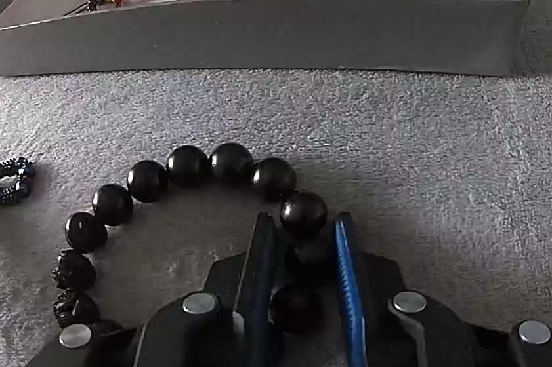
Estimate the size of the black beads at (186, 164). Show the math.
Physical span: about 1.5 cm
Edge pixels: (178, 147), (198, 187)
Apparent span = sqrt((198 - 178)^2 + (187 - 147)^2) = 45 px
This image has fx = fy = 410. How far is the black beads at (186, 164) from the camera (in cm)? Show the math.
Distance from the camera = focal length * physical span / apparent span = 410 * 1.5 / 45 = 13.7 cm
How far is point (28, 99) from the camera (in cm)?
18.1
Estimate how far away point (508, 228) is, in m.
0.11
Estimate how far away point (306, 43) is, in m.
0.15
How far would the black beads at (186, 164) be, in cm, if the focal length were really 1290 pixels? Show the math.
Distance from the camera = focal length * physical span / apparent span = 1290 * 1.5 / 45 = 43.0 cm
